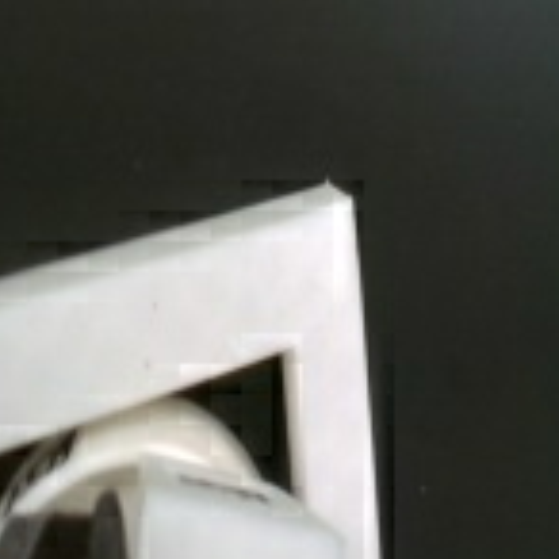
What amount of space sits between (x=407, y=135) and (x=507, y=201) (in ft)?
0.133

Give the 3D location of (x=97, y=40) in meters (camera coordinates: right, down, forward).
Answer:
(-0.053, -0.039, 0.182)

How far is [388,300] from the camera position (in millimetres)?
205

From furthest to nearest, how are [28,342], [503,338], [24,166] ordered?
[503,338], [24,166], [28,342]

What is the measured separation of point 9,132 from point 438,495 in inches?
6.04

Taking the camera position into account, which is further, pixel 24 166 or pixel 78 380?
pixel 24 166

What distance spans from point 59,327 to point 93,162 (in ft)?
0.127

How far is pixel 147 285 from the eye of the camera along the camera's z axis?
0.159 meters

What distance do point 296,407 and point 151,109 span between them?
2.65 inches

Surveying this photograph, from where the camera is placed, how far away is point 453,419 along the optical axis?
0.699 feet

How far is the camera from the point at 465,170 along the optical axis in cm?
20.5

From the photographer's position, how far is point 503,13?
20.2cm

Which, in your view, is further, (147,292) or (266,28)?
(266,28)

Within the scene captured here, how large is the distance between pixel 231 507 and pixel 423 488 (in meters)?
0.124

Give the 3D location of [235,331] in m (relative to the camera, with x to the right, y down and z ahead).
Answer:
(-0.012, 0.008, 0.164)

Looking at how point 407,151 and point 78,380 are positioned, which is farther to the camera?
point 407,151

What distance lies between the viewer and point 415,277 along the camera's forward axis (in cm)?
20.6

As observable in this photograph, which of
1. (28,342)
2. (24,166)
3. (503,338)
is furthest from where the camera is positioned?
(503,338)

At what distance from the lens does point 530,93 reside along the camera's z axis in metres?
0.207

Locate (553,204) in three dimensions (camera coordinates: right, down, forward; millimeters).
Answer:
(100, -15, 212)

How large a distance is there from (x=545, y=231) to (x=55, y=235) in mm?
164

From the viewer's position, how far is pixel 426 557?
21.6cm

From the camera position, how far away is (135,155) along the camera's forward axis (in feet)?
0.612
